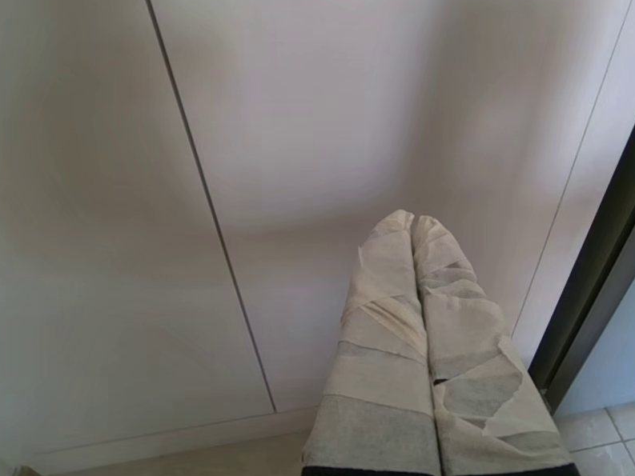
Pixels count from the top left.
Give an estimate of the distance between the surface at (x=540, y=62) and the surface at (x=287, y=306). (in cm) 47 centimeters
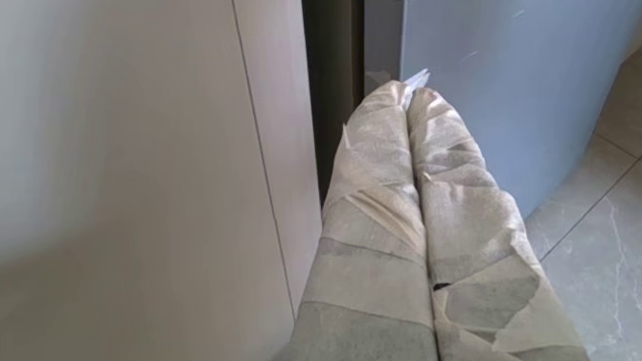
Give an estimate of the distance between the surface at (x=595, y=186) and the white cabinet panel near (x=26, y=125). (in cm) 123 centimeters
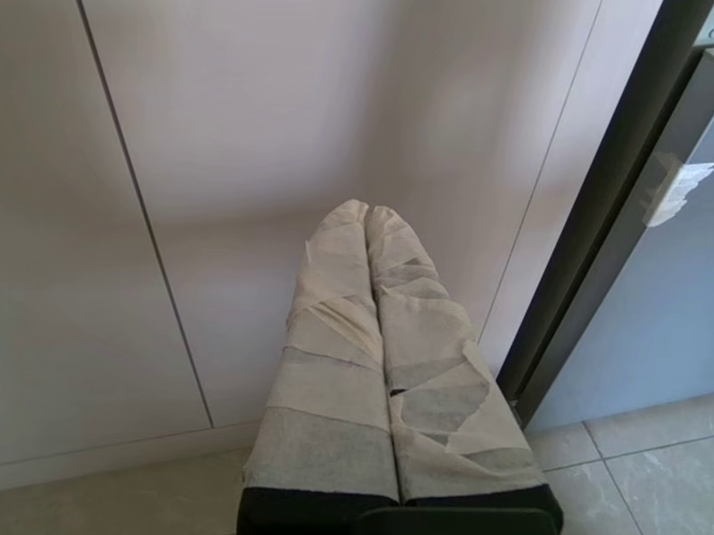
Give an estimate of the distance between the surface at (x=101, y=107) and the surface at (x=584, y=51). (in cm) 46 centimeters
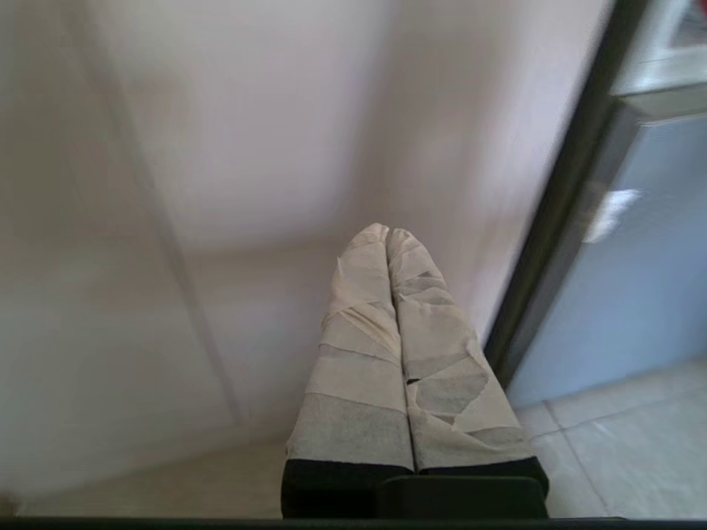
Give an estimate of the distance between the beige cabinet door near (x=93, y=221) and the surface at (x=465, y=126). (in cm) 44 centimeters
